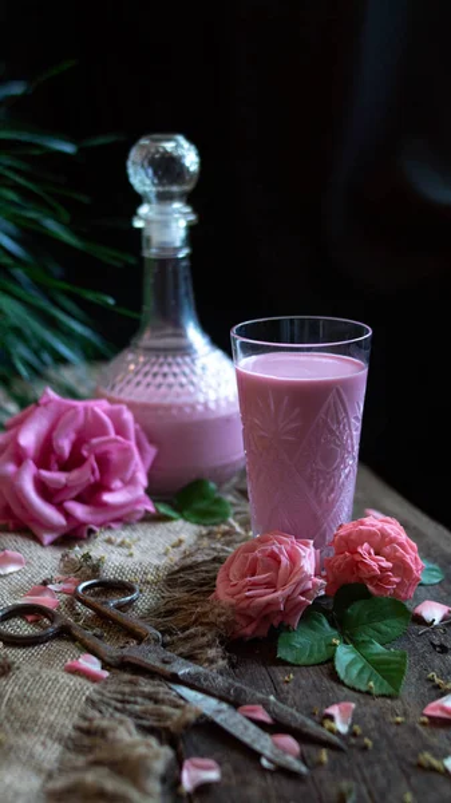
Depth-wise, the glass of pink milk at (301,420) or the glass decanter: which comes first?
glass of pink milk

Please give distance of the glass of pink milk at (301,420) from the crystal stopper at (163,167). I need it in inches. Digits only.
9.7

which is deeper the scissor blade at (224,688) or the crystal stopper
crystal stopper

